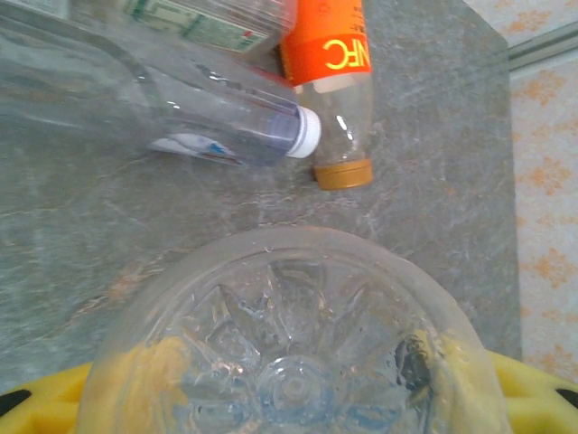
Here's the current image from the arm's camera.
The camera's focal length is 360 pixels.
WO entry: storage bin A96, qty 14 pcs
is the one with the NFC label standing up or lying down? It's lying on its side.
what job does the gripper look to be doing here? It seems to be picking up or moving empty plastic bottles.
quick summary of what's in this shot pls Yellow gripper fingers are around a clear plastic container with a ridged round base, with several plastic bottles lying on a grey marbled surface beyond it.
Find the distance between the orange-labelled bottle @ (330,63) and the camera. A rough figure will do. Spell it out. Twenty-two centimetres
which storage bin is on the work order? The storage bin is A96.
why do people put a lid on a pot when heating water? A lid traps heat and steam, so the water boils faster.
